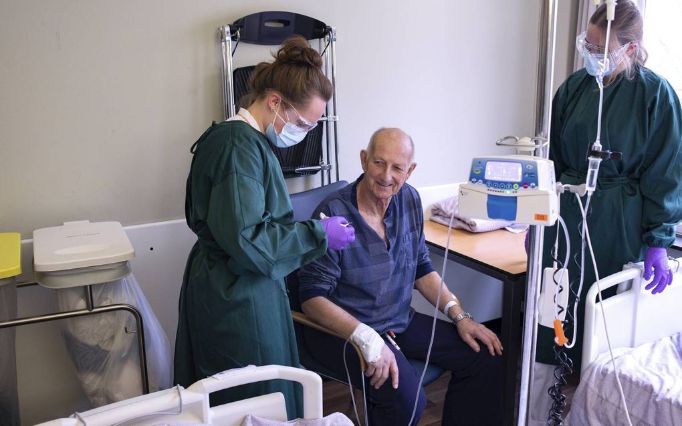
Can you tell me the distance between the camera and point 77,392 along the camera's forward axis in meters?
2.15

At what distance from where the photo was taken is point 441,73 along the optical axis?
275 centimetres

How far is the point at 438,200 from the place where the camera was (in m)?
2.83

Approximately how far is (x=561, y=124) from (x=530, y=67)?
1.09 meters

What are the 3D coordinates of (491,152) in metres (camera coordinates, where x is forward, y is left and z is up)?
(2.98, -0.79, 0.32)

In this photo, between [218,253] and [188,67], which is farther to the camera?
[188,67]

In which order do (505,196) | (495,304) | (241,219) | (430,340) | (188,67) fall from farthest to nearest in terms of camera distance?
1. (495,304)
2. (188,67)
3. (430,340)
4. (241,219)
5. (505,196)

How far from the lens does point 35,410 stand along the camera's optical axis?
6.87 ft

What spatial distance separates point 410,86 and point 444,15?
0.38 m

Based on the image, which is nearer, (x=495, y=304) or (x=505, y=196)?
(x=505, y=196)

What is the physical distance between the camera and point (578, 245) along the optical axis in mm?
1946

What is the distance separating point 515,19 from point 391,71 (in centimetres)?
78

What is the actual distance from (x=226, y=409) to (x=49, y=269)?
0.74 metres

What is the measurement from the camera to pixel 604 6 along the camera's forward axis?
5.99 ft

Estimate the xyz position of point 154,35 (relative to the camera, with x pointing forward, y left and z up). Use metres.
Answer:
(2.08, 0.69, 0.65)

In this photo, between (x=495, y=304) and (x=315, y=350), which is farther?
(x=495, y=304)

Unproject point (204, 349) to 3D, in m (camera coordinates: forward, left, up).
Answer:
(1.54, 0.37, -0.37)

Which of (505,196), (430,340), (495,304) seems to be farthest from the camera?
(495,304)

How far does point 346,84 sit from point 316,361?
4.13 feet

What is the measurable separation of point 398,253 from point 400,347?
12.2 inches

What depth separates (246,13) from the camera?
223 centimetres

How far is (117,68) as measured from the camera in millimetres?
2041

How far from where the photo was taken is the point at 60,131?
199 cm
